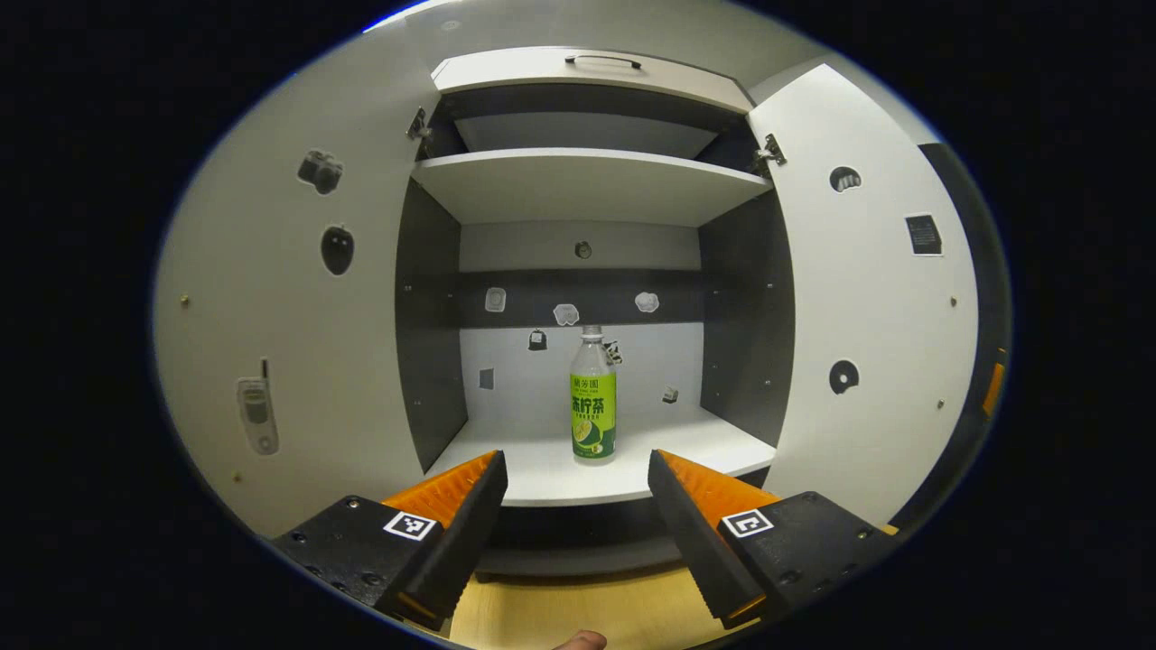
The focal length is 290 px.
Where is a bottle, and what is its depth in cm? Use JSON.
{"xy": [591, 368], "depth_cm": 34.2}
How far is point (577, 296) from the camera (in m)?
0.530
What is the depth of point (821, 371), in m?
0.237
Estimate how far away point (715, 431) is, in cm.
42.8
